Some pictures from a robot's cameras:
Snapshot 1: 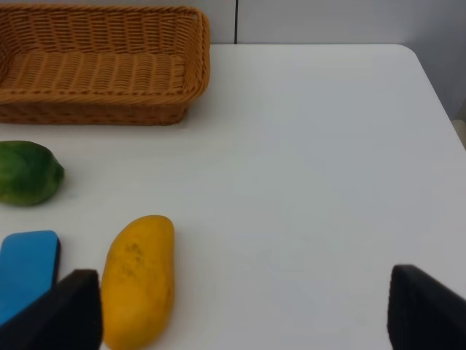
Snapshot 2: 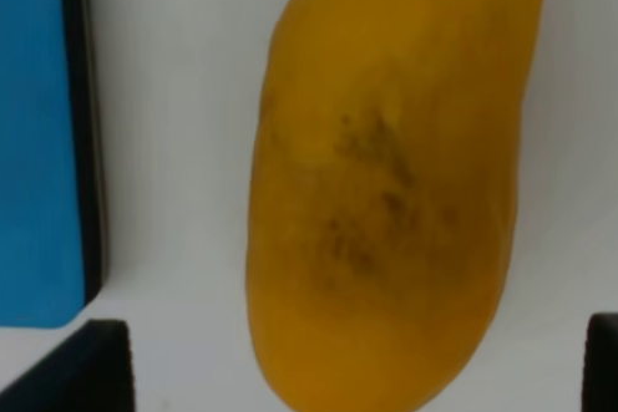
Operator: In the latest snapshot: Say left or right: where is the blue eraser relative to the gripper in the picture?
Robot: left
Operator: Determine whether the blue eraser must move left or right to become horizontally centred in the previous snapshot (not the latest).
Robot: right
